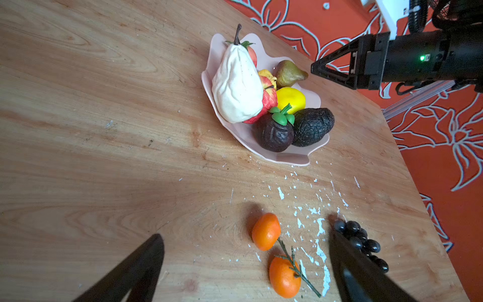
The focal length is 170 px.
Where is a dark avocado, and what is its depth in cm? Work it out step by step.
Location: (314, 120)
Endpoints: (313, 108), (313, 143)
Span in the image = 143 − 108 = 35 px
Actual span ≈ 5.4 cm
Distance = focal length × actual span ÷ span in the image = 170 × 5.4 ÷ 35 = 26.2 cm
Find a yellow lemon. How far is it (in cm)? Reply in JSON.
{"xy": [289, 95], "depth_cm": 30.6}
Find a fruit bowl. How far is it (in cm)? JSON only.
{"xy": [294, 155], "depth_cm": 27.4}
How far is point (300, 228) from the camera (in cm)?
27.8
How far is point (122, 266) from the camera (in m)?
0.069
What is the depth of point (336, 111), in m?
0.520
